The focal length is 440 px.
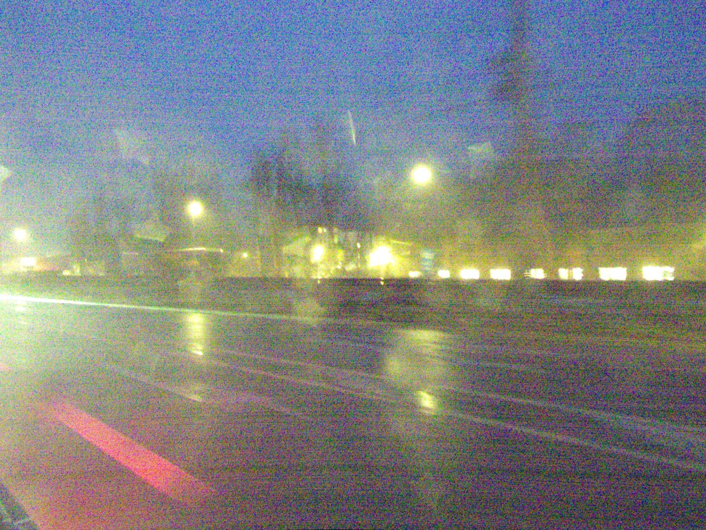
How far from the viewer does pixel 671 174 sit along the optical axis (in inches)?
1437

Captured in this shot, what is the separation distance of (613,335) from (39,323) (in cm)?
1590

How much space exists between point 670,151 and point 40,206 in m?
59.9

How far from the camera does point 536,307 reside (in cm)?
1189

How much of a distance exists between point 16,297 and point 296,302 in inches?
892

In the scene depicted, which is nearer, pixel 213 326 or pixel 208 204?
pixel 213 326

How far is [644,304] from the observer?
36.0 feet

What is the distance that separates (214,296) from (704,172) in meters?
39.3

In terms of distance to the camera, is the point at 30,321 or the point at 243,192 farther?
the point at 243,192

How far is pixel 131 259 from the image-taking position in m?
70.0

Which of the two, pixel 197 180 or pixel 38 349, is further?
pixel 197 180

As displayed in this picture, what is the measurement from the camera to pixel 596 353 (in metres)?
9.28

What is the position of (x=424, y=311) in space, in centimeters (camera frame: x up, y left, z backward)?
(-126, -200, -1242)

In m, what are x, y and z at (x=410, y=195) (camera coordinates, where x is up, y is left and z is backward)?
(8.11, -6.93, -53.55)

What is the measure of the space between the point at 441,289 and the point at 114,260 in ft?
228

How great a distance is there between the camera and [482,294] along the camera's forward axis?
48.4 feet

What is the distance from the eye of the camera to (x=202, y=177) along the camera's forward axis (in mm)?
73652

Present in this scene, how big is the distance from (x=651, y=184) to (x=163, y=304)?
133ft

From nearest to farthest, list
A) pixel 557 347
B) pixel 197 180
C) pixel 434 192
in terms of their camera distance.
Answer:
pixel 557 347 < pixel 434 192 < pixel 197 180

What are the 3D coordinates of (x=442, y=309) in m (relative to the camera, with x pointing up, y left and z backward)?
(-1.23, -2.53, -12.63)

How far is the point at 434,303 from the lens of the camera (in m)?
13.7

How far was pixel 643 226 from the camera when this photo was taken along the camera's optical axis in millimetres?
56801

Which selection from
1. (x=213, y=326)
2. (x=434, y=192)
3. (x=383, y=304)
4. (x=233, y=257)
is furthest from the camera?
(x=233, y=257)
